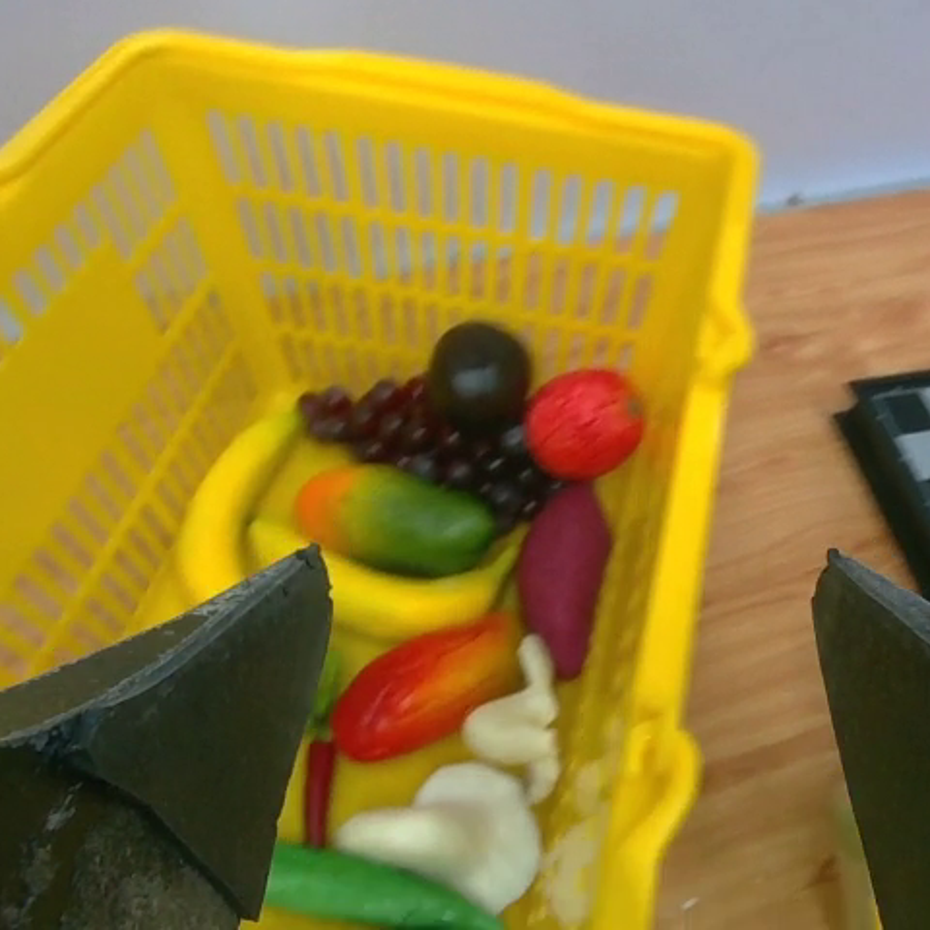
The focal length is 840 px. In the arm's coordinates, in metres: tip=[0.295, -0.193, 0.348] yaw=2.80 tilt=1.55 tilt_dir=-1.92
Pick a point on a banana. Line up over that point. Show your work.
Banana: at (392, 609)
Spot straight below the gripper: (543, 885)
Error right in the image ≈ -0.087 m
Error up in the image ≈ 0.147 m
Image right, in the arm's axes = (cos(yaw), sin(yaw)) = (cos(2.80), sin(2.80)) = (-0.942, 0.335)
Image up, in the arm's axes = (-sin(yaw), cos(yaw)) = (-0.335, -0.942)
Move = error right · image right + error up · image up = -0.087 · (-0.942, 0.335) + 0.147 · (-0.335, -0.942) = (0.033, -0.168) m
New position = tip + move = (0.295, -0.193) + (0.033, -0.168) = (0.328, -0.361) m
Length of the move = √(0.033² + (-0.168)²) = 0.171 m
Lined up to begin with (within 0.02 m)? 0.171 ≥ 0.02, so no
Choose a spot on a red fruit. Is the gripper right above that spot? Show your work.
Red fruit: at (586, 415)
Spot straight below the gripper: (543, 885)
Error right in the image ≈ 0.016 m
Error up in the image ≈ 0.235 m
Image right, in the arm's axes = (cos(yaw), sin(yaw)) = (cos(2.80), sin(2.80)) = (-0.942, 0.335)
Image up, in the arm's axes = (-sin(yaw), cos(yaw)) = (-0.335, -0.942)
Move = error right · image right + error up · image up = 0.016 · (-0.942, 0.335) + 0.235 · (-0.335, -0.942) = (-0.094, -0.216) m
New position = tip + move = (0.295, -0.193) + (-0.094, -0.216) = (0.201, -0.409) m
Length of the move = √((-0.094)² + (-0.216)²) = 0.236 m
Lined up (within 0.02 m)? 0.236 ≥ 0.02, so no
